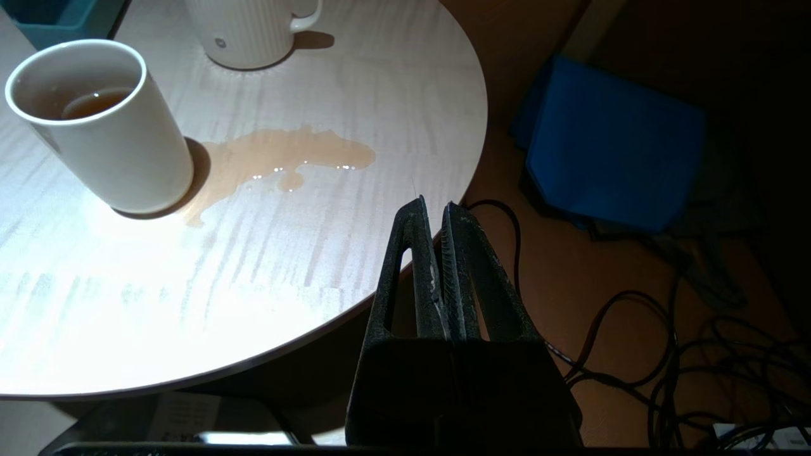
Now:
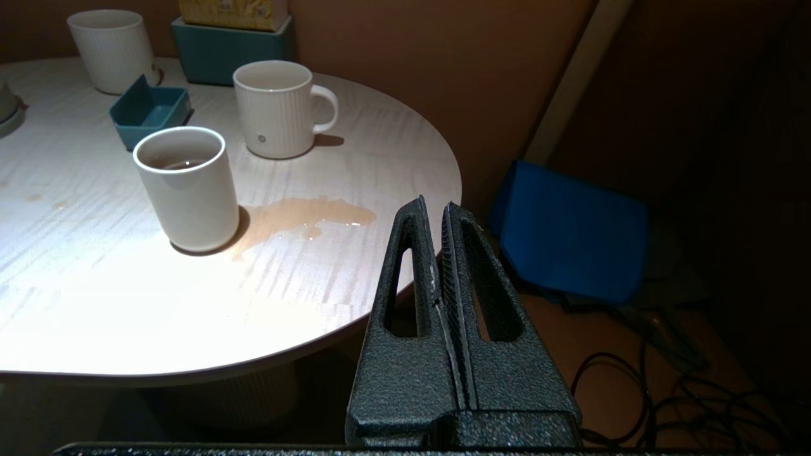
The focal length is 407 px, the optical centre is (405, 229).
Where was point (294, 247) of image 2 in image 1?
[268, 204]
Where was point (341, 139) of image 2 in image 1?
[330, 38]
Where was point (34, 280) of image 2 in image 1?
out of view
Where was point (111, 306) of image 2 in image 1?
[33, 295]
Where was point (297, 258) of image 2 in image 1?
[272, 219]
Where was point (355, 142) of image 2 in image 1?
[349, 42]
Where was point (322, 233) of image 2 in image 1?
[304, 182]
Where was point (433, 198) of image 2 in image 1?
[448, 128]
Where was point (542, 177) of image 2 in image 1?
[583, 79]
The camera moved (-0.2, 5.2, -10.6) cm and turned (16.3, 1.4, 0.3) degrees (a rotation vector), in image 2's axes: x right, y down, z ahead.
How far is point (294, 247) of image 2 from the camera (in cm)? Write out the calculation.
In image 1: (268, 204)
Lens distortion: small
Corrected for the turn = (268, 204) rotated by (-16.3, -1.4, -0.3) degrees = (254, 322)
Shift in y = 322 − 247 = 75 px
Pixels from centre = 322 − 229 = 93 px
Depth = (focal length × move down − pixels from centre × move ahead) ÷ shift = (407 × 5.2 − 93 × (-10.6)) ÷ 75 = (2116.4 − (-985.8)) ÷ 75 = 3102.2 ÷ 75 = 41.4 cm
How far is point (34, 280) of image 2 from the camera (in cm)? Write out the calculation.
In image 1: out of view, so can't triangulate
Estimated depth ≈ 35.5 cm
